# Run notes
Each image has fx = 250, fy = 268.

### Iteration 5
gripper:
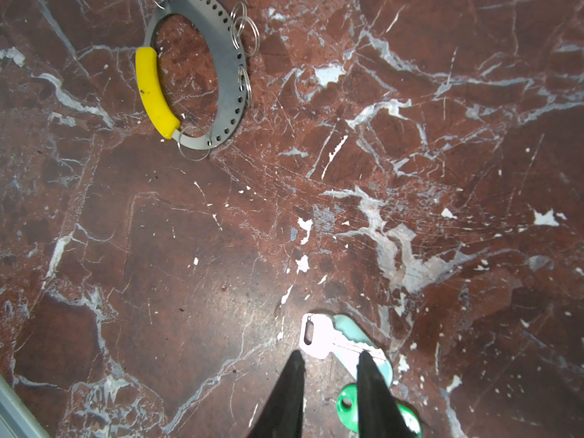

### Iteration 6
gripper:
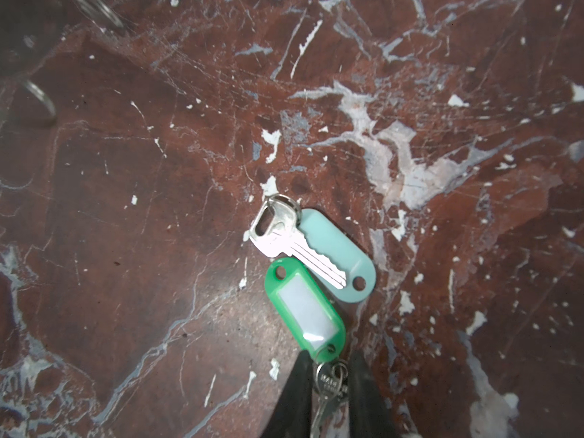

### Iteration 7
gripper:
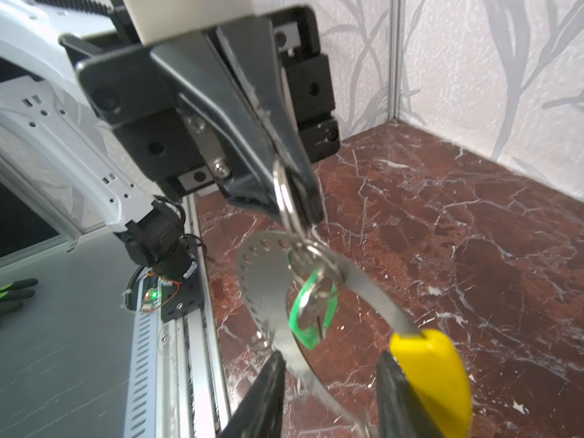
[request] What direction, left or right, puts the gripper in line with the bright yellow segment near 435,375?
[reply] Right.
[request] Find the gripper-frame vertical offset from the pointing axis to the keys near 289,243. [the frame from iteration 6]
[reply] Up: 2.6 centimetres.
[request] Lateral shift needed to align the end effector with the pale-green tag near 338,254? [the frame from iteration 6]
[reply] Right: 0.7 centimetres.
